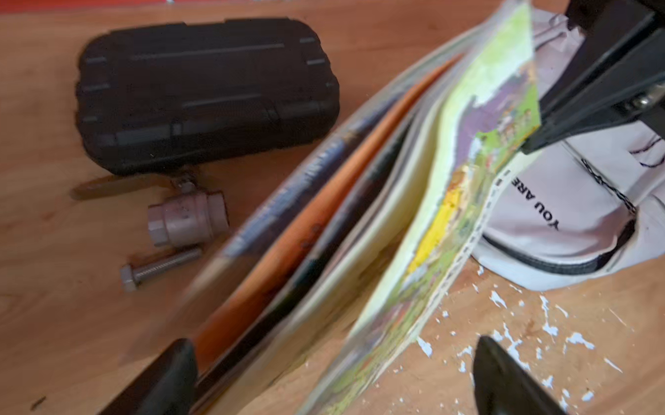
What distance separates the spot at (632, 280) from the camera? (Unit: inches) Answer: 15.9in
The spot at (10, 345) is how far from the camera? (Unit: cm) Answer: 27.4cm
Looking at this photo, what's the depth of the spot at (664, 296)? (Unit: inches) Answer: 15.8in
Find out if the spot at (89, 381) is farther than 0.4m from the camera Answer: No
